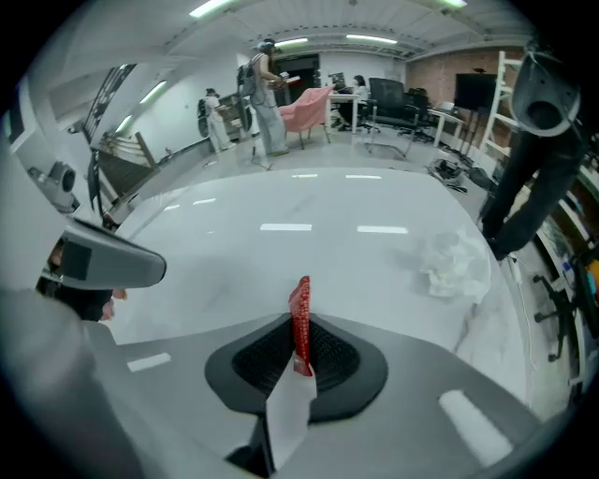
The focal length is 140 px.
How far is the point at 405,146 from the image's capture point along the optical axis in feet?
5.55

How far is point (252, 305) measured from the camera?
0.392 feet

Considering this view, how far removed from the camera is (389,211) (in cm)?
17.0

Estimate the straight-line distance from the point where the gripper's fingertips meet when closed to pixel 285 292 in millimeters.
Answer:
21

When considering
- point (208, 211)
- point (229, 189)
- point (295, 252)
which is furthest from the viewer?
point (229, 189)

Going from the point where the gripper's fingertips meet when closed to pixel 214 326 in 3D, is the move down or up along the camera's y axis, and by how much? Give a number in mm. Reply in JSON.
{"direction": "down", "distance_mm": 23}

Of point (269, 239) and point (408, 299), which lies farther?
point (269, 239)

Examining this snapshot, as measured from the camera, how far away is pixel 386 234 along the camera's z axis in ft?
0.49

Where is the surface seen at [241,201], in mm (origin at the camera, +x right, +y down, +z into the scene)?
(-102, -74, 228)

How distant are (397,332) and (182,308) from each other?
211 millimetres

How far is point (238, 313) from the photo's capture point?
115 mm

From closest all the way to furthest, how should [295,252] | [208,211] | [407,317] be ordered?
[407,317] → [295,252] → [208,211]

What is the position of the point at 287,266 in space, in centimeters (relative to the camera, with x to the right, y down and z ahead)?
(-1.2, 2.2, 14.1)

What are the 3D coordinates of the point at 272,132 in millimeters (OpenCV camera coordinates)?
(-337, -1382, 1464)

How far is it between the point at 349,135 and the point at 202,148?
3.34 meters

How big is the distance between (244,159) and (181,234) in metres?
2.10

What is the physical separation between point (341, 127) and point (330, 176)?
3423mm

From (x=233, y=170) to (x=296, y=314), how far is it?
195.8 cm

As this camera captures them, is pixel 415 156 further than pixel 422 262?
Yes

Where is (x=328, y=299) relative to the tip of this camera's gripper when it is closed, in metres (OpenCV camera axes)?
(0.032, -0.006, 0.008)

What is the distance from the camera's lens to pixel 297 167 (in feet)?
4.33

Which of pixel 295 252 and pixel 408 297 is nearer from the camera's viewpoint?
pixel 408 297

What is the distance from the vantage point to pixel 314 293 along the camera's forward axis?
0.394 ft

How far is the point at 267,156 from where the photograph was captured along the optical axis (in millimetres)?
1713

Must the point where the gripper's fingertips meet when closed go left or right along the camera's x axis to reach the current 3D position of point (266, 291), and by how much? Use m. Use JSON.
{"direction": "left", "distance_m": 0.025}

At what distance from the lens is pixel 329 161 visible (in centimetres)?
135.7

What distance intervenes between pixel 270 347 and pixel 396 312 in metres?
0.10
